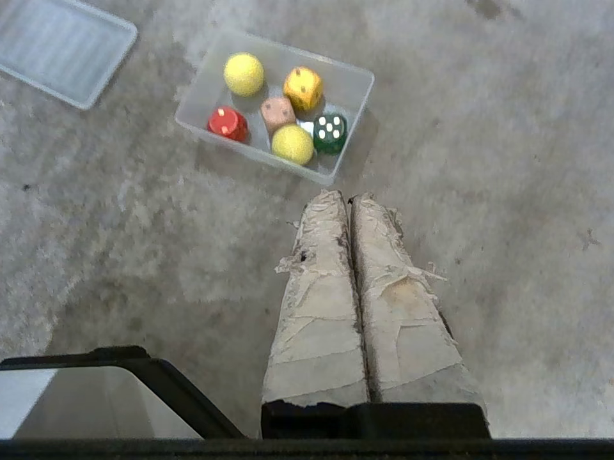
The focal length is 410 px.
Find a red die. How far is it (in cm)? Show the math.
Location: (226, 122)
Edges: (210, 115), (247, 129)
Span in the image = √((247 − 210)² + (129 − 115)²) = 40 px
Physical span ≈ 6.2 cm
Depth = focal length × physical span ÷ span in the image = 410 × 6.2 ÷ 40 = 63.5 cm
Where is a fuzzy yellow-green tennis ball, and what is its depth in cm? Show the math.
Location: (243, 66)
Edges: (244, 52), (244, 96)
Span in the image = 96 − 52 = 44 px
Physical span ≈ 6.8 cm
Depth = focal length × physical span ÷ span in the image = 410 × 6.8 ÷ 44 = 63.4 cm
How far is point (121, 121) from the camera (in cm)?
73.3
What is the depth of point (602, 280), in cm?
60.1
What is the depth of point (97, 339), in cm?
66.0
